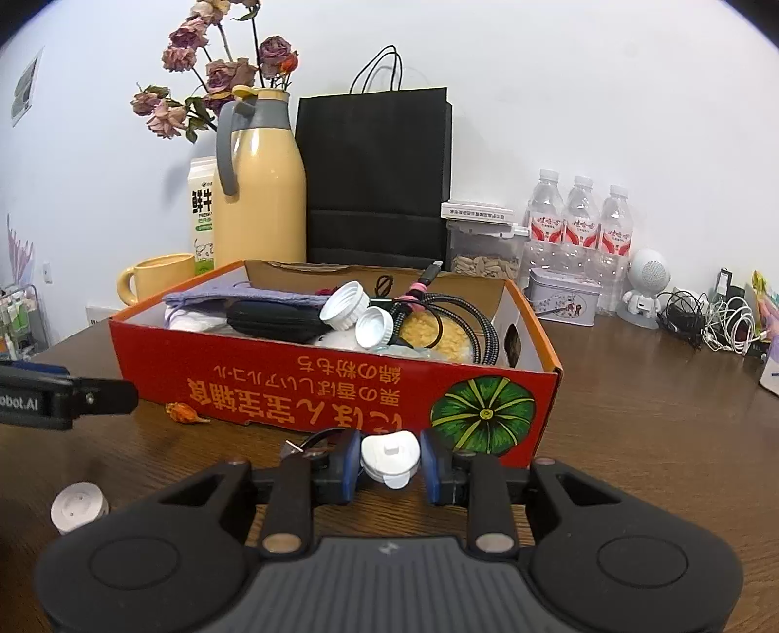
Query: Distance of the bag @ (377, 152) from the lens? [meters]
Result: 0.489 m
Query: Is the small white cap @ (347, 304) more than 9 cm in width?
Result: no
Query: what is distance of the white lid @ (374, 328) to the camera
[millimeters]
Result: 256 mm
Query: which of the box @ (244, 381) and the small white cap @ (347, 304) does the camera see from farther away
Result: the small white cap
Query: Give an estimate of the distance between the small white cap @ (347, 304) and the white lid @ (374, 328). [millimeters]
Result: 31 mm
